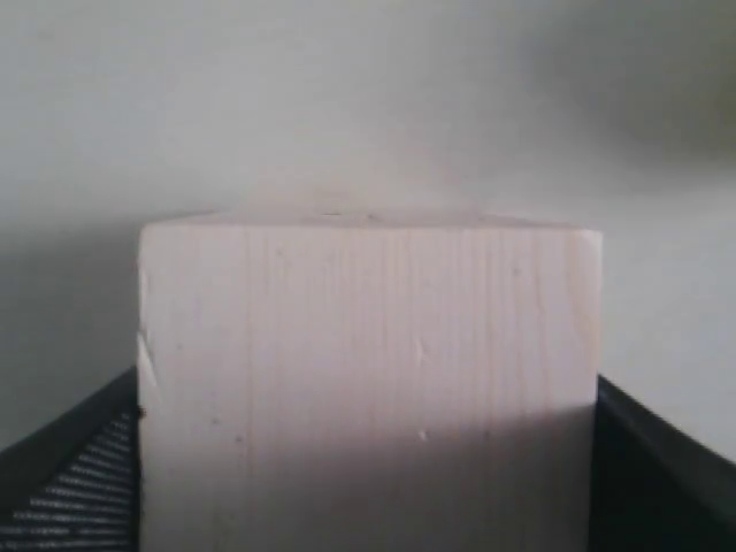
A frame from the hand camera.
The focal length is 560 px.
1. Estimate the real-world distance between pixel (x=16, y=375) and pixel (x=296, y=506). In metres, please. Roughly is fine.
Measured point to point, pixel (x=16, y=375) and pixel (x=296, y=506) are 0.16 metres apart.
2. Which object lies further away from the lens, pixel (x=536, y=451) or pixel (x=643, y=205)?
Of pixel (x=536, y=451) and pixel (x=643, y=205), the more distant from the viewpoint is pixel (x=643, y=205).
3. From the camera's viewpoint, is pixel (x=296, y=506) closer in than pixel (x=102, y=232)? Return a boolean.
true
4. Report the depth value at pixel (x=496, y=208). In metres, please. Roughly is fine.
From the look of it, pixel (x=496, y=208) is 0.18 metres from the camera.
